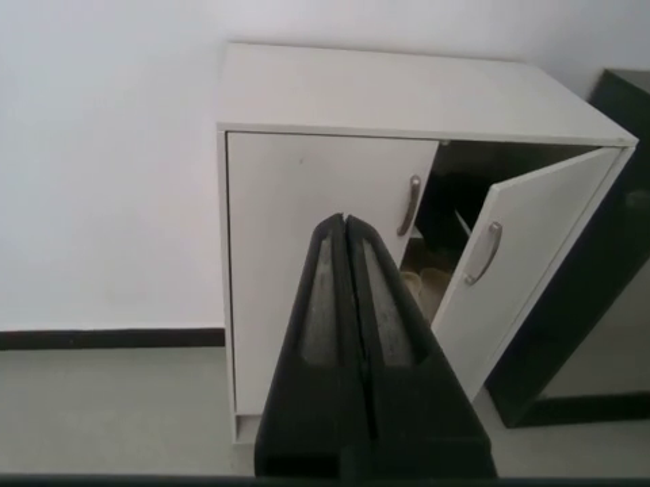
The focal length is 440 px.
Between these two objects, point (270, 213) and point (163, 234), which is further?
point (163, 234)

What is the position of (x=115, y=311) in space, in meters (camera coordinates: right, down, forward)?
(-0.513, 0.168, 1.064)

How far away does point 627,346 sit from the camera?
0.953 meters

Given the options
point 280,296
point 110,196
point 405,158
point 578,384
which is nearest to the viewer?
point 405,158

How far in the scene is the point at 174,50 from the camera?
2.338ft

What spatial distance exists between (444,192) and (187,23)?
0.516 metres

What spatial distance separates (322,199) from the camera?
0.566 metres

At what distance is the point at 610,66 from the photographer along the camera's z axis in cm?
84.2

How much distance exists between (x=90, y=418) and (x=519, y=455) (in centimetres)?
105.8

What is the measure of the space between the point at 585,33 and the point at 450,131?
1.530 feet

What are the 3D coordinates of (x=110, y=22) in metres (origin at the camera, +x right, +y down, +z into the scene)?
(-0.332, -0.343, 0.673)

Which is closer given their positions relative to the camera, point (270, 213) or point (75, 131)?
point (270, 213)

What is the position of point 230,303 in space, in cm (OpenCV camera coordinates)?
(-14.0, 8.9, 65.2)

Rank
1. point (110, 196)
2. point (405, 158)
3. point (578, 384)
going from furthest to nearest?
point (578, 384) > point (110, 196) > point (405, 158)

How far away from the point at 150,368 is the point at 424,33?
98.5 cm

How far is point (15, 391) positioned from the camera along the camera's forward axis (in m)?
1.030

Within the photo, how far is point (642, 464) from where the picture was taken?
3.834ft

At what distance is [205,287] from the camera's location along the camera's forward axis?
1.053m

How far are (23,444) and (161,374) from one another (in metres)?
0.324

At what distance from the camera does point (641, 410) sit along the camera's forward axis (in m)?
1.227

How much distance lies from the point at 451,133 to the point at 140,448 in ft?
3.092

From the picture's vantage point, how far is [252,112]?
0.497 m

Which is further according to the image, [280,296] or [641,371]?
[641,371]
